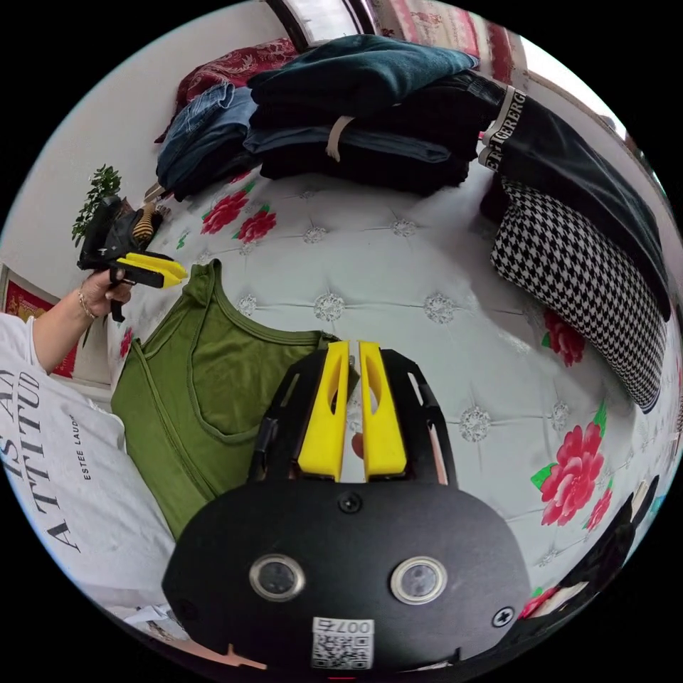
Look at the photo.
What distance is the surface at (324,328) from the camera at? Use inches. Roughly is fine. about 8 inches
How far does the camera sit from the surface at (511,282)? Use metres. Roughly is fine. about 0.18 metres
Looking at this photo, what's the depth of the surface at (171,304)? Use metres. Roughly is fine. about 0.30 metres
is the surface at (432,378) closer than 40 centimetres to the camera yep
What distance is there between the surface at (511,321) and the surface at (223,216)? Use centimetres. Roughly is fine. about 54 centimetres
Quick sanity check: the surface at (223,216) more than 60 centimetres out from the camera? nope
